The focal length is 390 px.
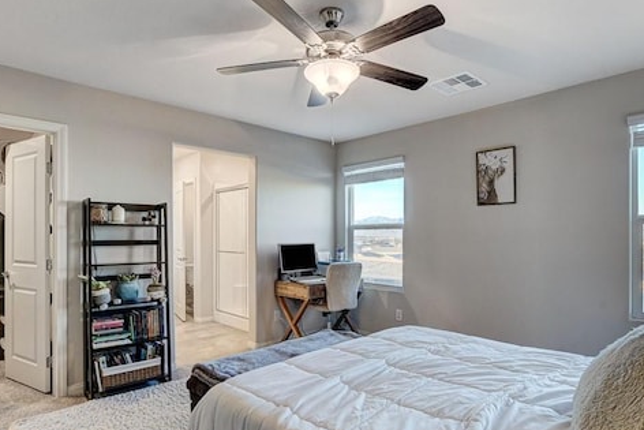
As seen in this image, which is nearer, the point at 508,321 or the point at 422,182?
the point at 508,321

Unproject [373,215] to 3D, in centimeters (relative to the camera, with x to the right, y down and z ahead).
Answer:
(64, 1, 489)

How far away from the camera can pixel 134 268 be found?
3.53 m

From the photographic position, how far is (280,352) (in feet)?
7.55

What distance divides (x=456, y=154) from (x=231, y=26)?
2.56m

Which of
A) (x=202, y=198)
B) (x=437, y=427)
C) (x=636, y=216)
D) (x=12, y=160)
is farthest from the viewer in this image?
(x=202, y=198)

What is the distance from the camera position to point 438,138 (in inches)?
164

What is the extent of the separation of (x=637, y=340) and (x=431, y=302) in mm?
3073

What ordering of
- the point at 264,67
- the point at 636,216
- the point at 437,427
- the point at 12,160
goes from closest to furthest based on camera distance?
the point at 437,427 → the point at 264,67 → the point at 636,216 → the point at 12,160

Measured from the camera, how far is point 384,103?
12.1ft

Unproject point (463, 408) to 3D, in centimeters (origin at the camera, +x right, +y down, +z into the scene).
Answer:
(50, 69, 135)

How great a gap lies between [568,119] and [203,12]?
290cm

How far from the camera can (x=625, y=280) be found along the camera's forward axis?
2.92 meters

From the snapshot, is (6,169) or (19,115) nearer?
(19,115)

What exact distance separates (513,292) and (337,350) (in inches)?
85.8

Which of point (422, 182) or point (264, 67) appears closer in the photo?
point (264, 67)

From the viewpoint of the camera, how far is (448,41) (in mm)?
2539

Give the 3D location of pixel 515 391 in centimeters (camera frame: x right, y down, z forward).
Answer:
(76, 70, 150)

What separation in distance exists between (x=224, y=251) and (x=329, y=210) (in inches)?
64.7

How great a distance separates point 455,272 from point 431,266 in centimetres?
27

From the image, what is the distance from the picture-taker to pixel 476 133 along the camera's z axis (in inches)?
153

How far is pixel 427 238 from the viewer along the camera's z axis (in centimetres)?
423

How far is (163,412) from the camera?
9.09 feet
